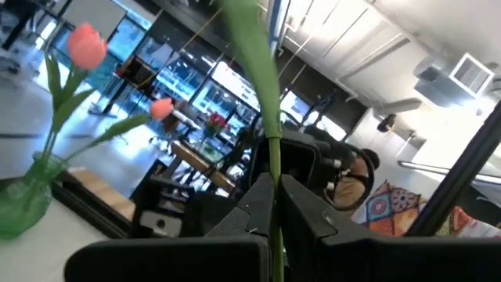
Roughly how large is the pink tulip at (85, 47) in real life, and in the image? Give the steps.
Real size ≈ 5.3 cm
Edges: (71, 32), (100, 62)
Size in the image = √((100 − 71)² + (62 − 32)²) = 42 px
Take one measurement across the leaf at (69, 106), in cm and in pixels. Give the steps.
Real size ≈ 6.8 cm
Edges: (52, 126), (84, 91)
Size in the image = √((84 − 52)² + (126 − 91)²) = 47 px
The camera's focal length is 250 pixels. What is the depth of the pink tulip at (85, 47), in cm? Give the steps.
Distance from the camera = focal length × real size / size in the image = 250 × 5.3 / 42 = 31.5 cm
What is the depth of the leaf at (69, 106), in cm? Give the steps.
Distance from the camera = focal length × real size / size in the image = 250 × 6.8 / 47 = 36.2 cm
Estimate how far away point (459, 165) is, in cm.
53.1
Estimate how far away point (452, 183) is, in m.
0.524
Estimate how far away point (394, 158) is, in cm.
448.5
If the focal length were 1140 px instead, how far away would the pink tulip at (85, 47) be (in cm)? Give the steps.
Distance from the camera = focal length × real size / size in the image = 1140 × 5.3 / 42 = 143.9 cm
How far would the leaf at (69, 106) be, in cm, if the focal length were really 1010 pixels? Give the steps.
Distance from the camera = focal length × real size / size in the image = 1010 × 6.8 / 47 = 146.1 cm
